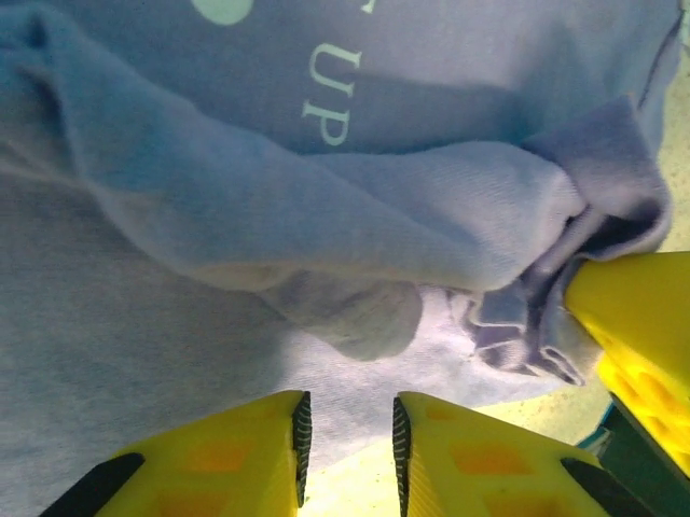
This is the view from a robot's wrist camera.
Given pixel (x=652, y=305) and pixel (x=643, y=44), return the one farther from the camera. pixel (x=643, y=44)
Pixel (x=367, y=343) vs pixel (x=184, y=361): is the first one nearer the camera? Reply YES or NO. NO
Along the optical axis, what's the offset from pixel (x=36, y=196) to pixel (x=619, y=389)? No need to be exact. about 0.05 m
What's the range from the camera to pixel (x=336, y=87)? No need to be exact. about 0.08 m
How far is pixel (x=652, y=305) located from pixel (x=367, y=343)? No need to be exact. about 0.07 m
